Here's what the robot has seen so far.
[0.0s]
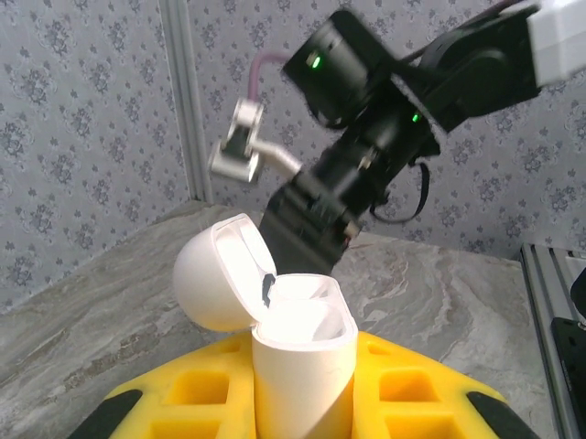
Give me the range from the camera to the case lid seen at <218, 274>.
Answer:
Looks like 63 mm.
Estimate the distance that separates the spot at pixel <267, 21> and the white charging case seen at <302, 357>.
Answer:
Just about 747 mm.
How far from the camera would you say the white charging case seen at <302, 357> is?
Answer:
Maybe 63 mm.
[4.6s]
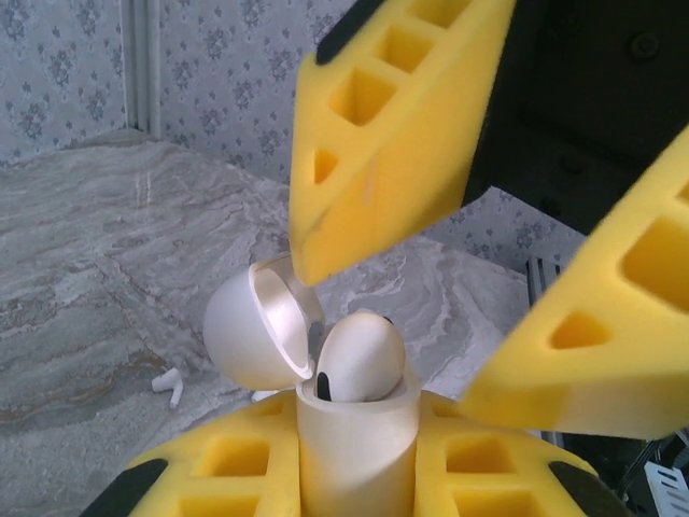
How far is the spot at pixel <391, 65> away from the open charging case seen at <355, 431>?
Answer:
It's about 66 mm.
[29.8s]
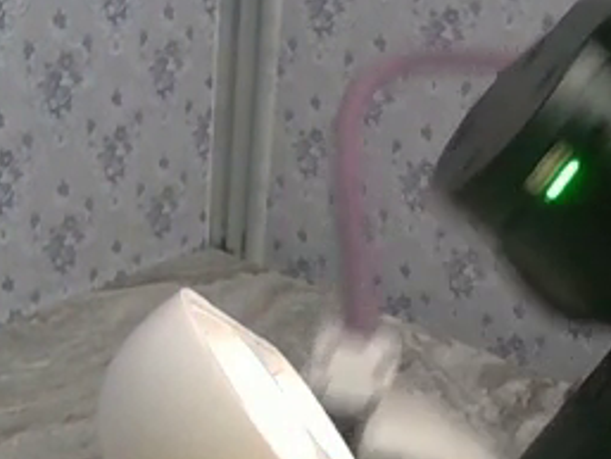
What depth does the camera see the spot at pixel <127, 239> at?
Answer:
Roughly 856 mm.
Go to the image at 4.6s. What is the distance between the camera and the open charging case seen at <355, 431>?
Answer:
About 63 mm from the camera.
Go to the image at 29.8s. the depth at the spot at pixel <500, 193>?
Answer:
Its depth is about 217 mm.
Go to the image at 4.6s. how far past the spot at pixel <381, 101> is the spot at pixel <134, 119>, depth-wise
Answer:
Roughly 684 mm farther from the camera.
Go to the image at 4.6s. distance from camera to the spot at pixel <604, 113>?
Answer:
About 96 mm from the camera.
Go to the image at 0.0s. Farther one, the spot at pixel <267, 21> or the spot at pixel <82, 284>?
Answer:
The spot at pixel <267, 21>.
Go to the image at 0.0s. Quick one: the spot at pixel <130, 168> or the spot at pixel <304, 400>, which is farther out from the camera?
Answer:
That's the spot at pixel <130, 168>.
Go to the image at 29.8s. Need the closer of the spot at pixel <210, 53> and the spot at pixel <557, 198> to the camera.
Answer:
I'd say the spot at pixel <557, 198>.
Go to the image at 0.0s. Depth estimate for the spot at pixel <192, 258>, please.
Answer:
The camera is 66 mm from the spot at pixel <192, 258>.
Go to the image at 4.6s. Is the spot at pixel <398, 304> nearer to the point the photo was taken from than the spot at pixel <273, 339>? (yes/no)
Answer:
No
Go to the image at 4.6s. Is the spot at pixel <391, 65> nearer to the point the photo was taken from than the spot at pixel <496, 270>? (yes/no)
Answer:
Yes
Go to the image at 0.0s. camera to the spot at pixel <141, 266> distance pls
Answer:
The depth is 625 mm.
